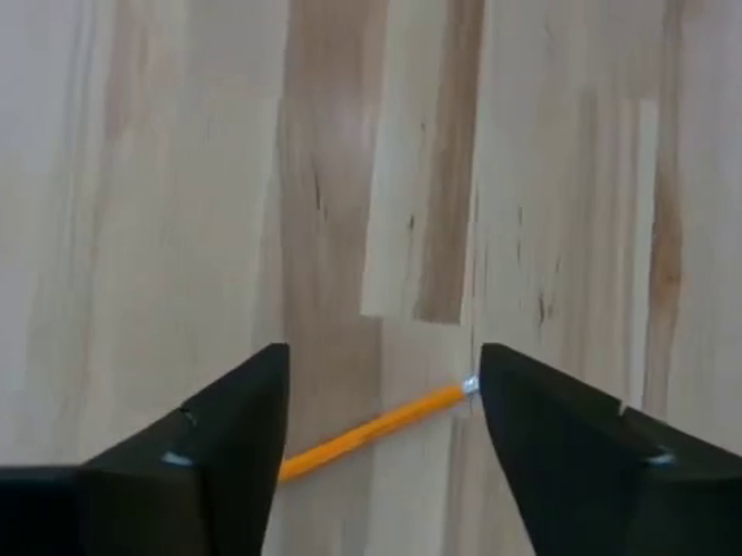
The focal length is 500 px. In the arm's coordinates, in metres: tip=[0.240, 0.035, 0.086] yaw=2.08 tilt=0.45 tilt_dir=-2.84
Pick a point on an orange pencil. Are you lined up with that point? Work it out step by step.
Orange pencil: at (444, 399)
Going straight down, the gripper lands at: (351, 349)
Error right in the picture ≈ 0.040 m
Error up in the picture ≈ -0.021 m
Picture right, in the arm's axes = (cos(yaw), sin(yaw)) = (cos(2.08), sin(2.08)) = (-0.487, 0.873)
Picture up, in the arm's axes = (-sin(yaw), cos(yaw)) = (-0.873, -0.487)
Move = error right × picture right + error up × picture up = 0.040 × (-0.487, 0.873) + (-0.021) × (-0.873, -0.487) = (-0.001, 0.045) m
New position = tip + move = (0.240, 0.035) + (-0.001, 0.045) = (0.239, 0.080) m
Length of the move = √((-0.001)² + 0.045²) = 0.045 m
Lined up (within 0.02 m)? 0.045 ≥ 0.02, so no
